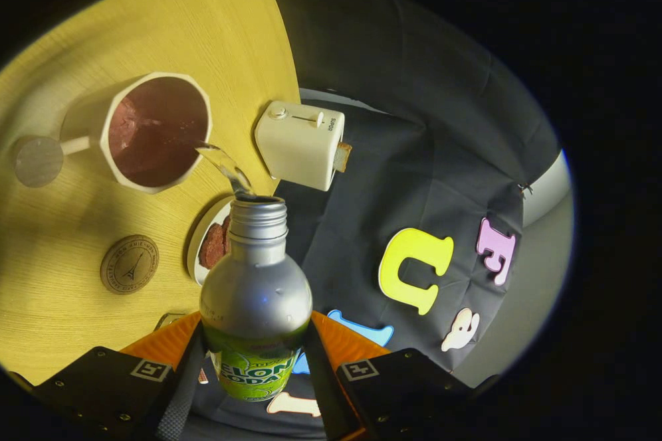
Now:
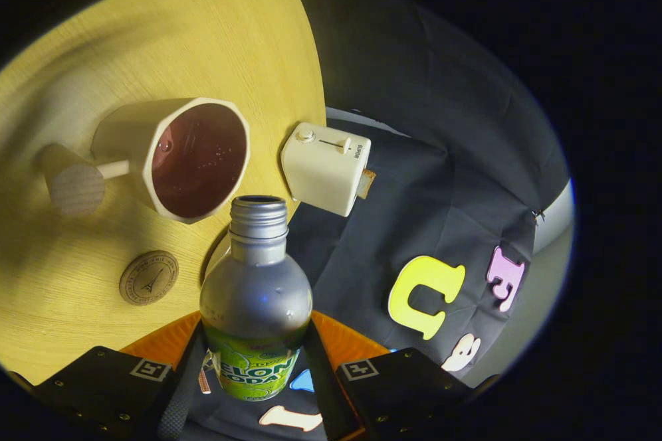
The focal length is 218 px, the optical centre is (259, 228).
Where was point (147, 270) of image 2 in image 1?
[127, 256]
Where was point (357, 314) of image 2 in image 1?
[349, 291]
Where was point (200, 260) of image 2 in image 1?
[180, 243]
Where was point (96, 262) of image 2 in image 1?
[75, 252]
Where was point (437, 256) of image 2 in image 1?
[423, 227]
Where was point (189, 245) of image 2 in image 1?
[168, 228]
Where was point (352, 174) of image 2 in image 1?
[327, 147]
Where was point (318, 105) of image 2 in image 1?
[290, 87]
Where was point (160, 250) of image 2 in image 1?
[138, 234]
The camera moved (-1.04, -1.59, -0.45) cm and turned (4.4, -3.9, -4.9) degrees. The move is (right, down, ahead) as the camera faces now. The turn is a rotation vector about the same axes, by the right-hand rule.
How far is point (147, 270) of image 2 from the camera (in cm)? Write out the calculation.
Match in image 1: (127, 256)
Lens distortion: too large to triangulate
Estimated depth ≈ 24.2 cm
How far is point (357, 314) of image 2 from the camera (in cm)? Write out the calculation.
Match in image 1: (349, 291)
Lens distortion: too large to triangulate
Estimated depth ≈ 61.4 cm
